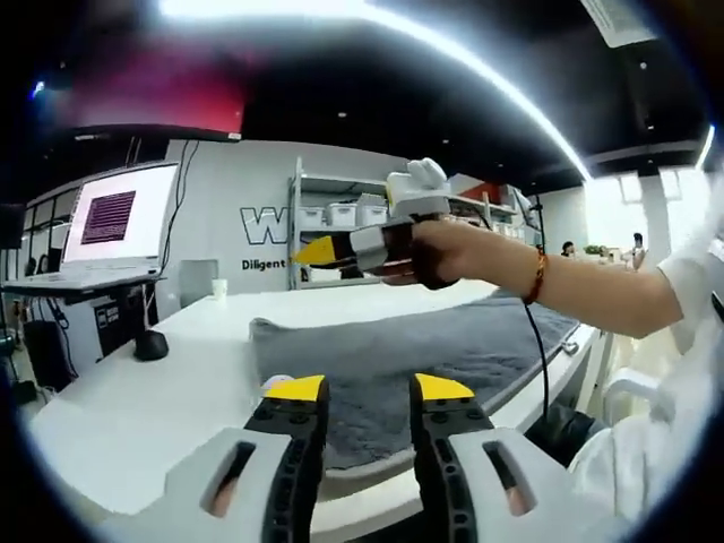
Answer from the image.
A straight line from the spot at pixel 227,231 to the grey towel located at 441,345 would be 278.6 cm long.
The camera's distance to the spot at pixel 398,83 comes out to 200.2 cm.
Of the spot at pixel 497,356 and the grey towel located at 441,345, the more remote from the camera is the grey towel located at 441,345.
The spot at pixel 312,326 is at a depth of 47.0 cm.
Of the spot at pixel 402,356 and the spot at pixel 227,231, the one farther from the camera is the spot at pixel 227,231.
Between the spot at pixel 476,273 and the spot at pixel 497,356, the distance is 10.5 cm.
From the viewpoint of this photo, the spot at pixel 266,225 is 266.6 cm away.
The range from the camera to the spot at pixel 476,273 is 24.2 cm.
